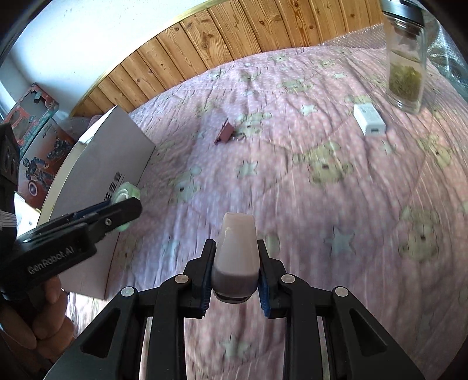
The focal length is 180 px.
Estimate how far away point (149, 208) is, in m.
0.240
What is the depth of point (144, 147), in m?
0.301
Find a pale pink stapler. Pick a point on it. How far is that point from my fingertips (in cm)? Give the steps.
Where the fingertips would meet: pixel (235, 247), depth ≈ 12.9 cm
Pale pink stapler: pixel (237, 245), depth ≈ 9.7 cm
Forward = object depth − fingertip depth = 9.7 − 12.9 = -3.2 cm
Right of the fingertips ≈ 0.1 cm
Down from the fingertips ≈ -1.0 cm
Distance = √(forward² + right² + down²) = √((-3.2)² + 0.1² + (-1.0)²) = 3.4 cm
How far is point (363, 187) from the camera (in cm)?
14.0
